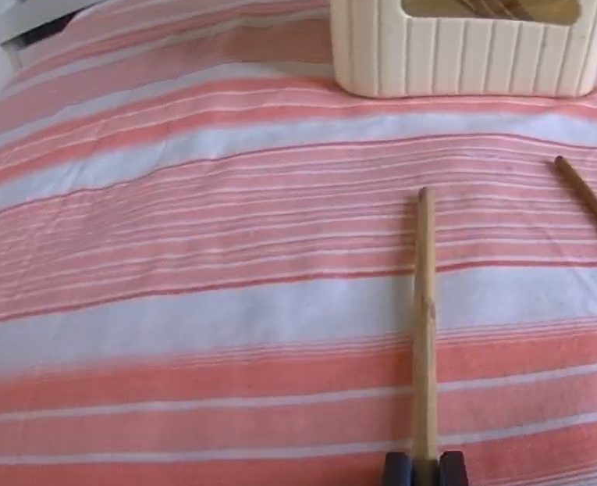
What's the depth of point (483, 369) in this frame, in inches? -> 5.2 in.
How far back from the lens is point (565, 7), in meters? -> 0.209 m.
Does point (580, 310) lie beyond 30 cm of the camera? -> Nope.
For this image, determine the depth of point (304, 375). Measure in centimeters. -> 14.1 cm.
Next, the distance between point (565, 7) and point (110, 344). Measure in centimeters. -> 26.3 cm.
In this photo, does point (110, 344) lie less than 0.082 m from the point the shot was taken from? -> Nope.
